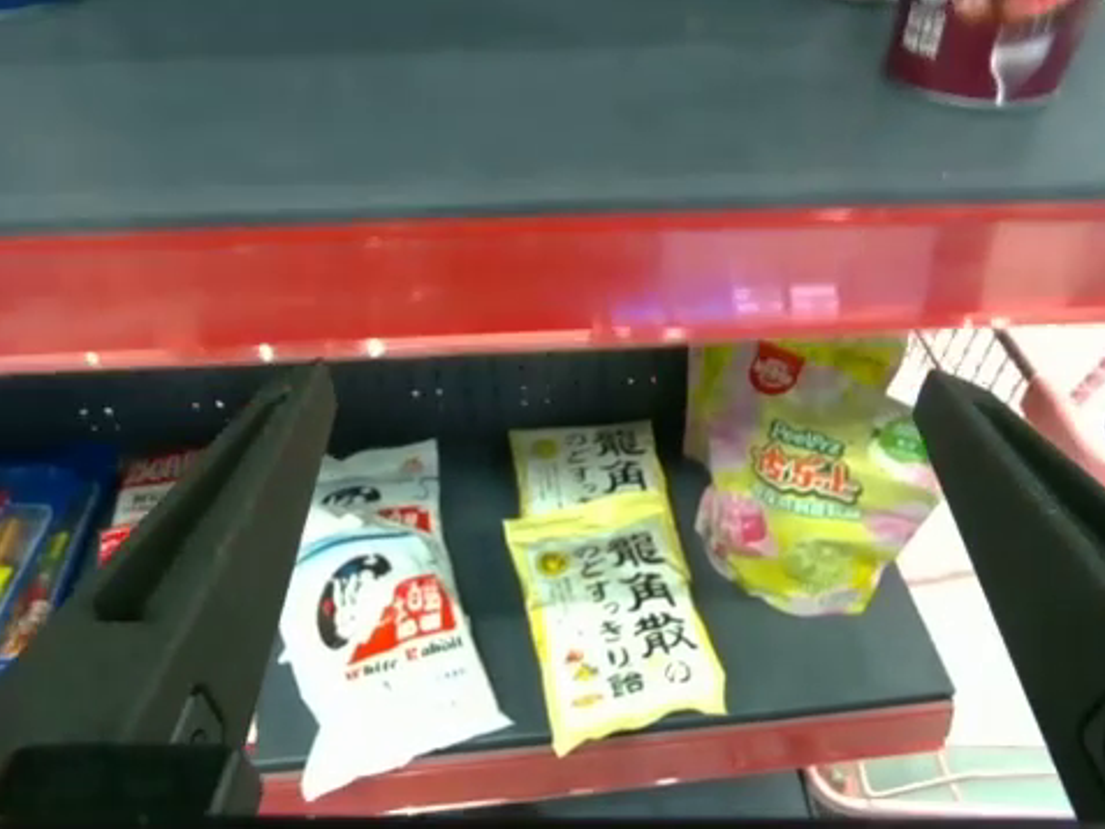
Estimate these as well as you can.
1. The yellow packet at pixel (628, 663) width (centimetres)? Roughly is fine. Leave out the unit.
12
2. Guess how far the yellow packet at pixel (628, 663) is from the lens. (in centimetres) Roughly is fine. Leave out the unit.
54
